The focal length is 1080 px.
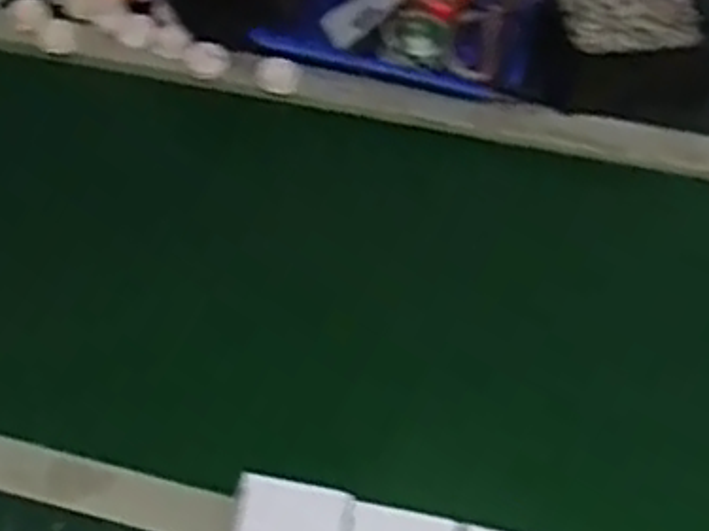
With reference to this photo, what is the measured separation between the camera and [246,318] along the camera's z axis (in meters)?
1.122

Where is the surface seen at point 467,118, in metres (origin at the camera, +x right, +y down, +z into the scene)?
(0.105, -0.139, 1.047)

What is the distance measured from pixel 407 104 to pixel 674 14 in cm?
24.6

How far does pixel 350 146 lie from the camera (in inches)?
45.04

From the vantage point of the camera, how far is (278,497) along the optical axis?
24.63 inches

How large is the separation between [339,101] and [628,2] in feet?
0.886

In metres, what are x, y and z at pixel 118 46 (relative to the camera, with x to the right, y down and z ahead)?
(-0.233, -0.216, 1.048)

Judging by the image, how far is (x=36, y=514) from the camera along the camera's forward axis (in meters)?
0.718

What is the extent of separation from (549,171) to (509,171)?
0.148 feet

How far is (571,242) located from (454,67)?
0.344 m

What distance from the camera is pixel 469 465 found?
4.172 feet

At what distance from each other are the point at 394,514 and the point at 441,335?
0.623 meters

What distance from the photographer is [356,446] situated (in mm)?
1224

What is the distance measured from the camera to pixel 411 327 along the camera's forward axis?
123.3 centimetres

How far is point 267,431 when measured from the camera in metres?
1.158

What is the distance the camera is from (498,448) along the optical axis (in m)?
1.277

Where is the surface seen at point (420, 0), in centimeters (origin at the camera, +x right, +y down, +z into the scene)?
(5.9, -24.4, 101.8)
